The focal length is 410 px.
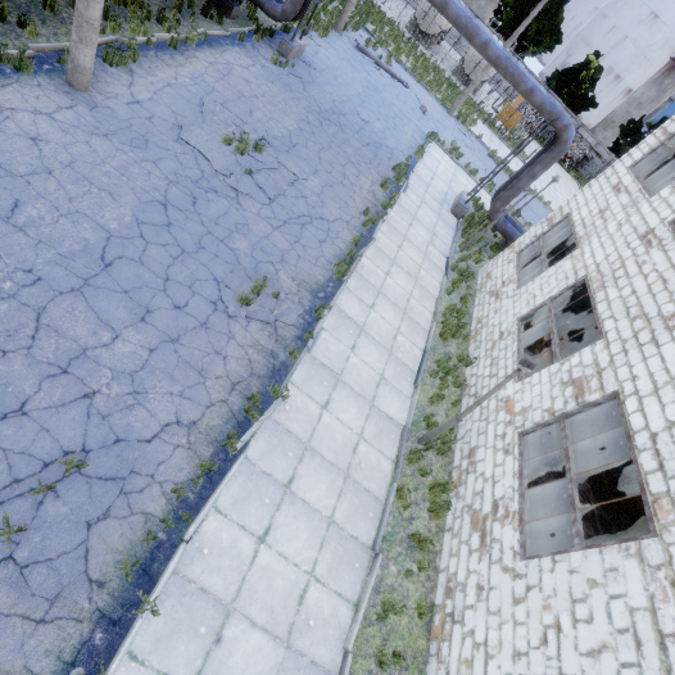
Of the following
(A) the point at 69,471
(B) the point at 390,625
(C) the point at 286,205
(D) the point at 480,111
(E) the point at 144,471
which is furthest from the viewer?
(D) the point at 480,111

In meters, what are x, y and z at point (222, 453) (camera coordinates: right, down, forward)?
(-1.95, 1.97, 6.77)

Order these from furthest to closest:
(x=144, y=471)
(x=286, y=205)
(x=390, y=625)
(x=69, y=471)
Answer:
(x=286, y=205)
(x=390, y=625)
(x=144, y=471)
(x=69, y=471)

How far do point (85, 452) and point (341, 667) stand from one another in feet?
16.3

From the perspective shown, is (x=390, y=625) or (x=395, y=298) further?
(x=395, y=298)

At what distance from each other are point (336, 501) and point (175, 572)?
310cm

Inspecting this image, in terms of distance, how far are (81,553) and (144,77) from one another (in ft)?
39.2

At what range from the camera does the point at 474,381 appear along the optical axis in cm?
1196

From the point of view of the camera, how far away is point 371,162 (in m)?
17.4

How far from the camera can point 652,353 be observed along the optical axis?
7707 millimetres

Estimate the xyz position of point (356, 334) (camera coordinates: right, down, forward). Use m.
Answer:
(0.45, -0.06, 10.62)

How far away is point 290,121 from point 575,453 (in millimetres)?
14787

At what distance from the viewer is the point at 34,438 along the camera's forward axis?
209 inches

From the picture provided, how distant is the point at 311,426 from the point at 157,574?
371 centimetres

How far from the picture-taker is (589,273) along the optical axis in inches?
434

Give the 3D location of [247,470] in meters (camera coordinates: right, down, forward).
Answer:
(-1.56, 2.28, 6.86)

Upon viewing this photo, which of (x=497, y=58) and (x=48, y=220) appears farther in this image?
(x=497, y=58)

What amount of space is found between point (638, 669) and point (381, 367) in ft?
22.6

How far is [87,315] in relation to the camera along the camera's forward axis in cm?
668

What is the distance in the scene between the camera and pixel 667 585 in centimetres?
512

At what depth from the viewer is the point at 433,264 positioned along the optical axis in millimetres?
15514

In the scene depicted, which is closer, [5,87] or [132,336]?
[132,336]

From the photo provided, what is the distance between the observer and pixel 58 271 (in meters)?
6.78
